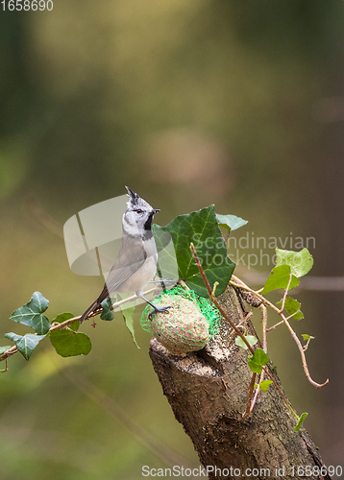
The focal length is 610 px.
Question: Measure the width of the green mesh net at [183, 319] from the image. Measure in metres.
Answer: 0.069

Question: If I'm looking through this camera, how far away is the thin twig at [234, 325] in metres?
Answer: 0.493

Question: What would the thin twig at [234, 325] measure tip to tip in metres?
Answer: 0.161

